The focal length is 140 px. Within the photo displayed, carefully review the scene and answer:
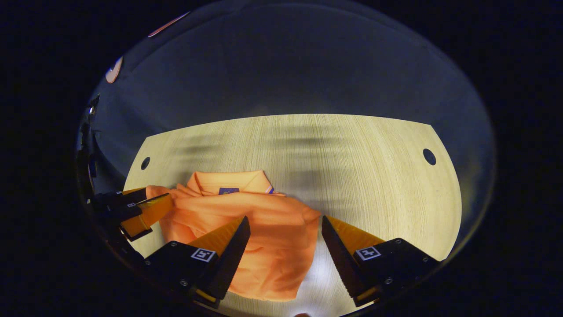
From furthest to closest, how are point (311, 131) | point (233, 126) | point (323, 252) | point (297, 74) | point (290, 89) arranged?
point (233, 126) → point (311, 131) → point (290, 89) → point (297, 74) → point (323, 252)

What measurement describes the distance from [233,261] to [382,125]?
0.41m

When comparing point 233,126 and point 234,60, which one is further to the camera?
point 233,126

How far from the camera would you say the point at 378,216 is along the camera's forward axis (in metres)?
0.18

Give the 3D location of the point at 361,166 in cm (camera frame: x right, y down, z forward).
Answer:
(14.6, 0.9, 23.3)

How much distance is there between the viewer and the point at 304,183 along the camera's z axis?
0.759ft

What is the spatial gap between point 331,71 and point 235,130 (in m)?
0.26

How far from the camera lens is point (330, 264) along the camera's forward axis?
14.7 cm

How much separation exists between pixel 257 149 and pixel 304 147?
93 mm

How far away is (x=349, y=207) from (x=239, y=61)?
13.29 inches

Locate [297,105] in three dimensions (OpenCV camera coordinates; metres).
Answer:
(0.033, -0.146, 0.294)

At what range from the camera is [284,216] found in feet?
0.63

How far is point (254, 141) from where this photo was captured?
0.30 m

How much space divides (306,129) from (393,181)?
22.2 centimetres

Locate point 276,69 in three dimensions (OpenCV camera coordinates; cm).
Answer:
(-1.0, -18.9, 20.2)

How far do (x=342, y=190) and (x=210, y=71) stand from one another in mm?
350

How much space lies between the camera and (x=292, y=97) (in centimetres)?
27.0

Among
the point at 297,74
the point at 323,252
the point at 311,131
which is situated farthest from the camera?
the point at 311,131

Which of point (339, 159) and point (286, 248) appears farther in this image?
point (339, 159)

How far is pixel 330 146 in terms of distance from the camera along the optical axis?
0.27 m

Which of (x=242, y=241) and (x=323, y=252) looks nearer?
(x=242, y=241)

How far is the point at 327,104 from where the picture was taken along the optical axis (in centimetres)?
28.2

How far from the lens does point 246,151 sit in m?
0.28
